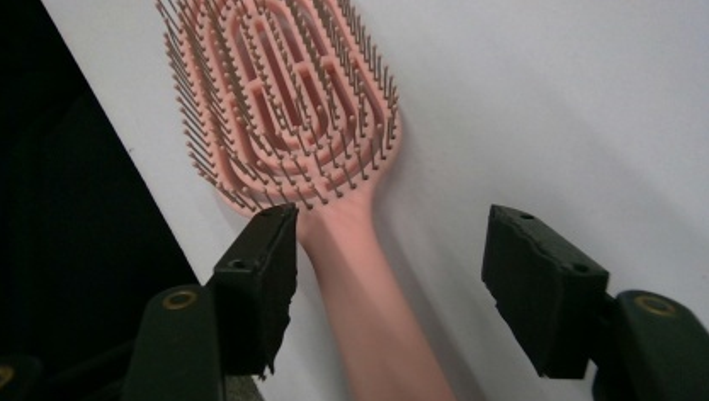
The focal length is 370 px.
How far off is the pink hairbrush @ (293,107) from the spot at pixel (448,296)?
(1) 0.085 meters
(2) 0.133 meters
(1)

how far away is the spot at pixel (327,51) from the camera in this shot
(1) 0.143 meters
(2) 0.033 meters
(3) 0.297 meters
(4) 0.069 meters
(1)

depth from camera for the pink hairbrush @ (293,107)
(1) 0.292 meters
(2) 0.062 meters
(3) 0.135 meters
(3)

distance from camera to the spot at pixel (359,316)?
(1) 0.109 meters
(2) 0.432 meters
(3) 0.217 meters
(1)

